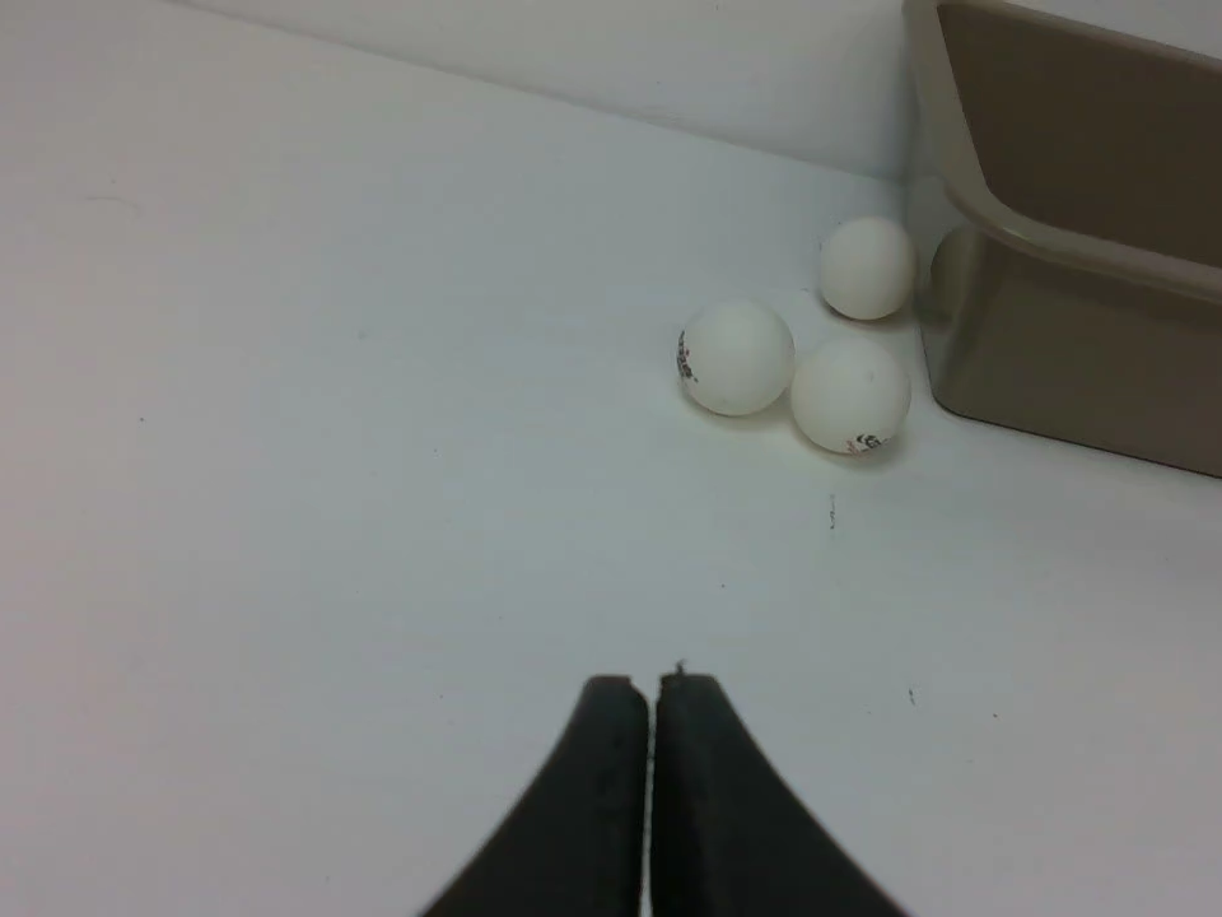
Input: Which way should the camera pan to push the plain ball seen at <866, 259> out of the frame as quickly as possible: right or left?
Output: Left
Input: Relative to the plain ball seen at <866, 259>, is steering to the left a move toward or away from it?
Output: Away from
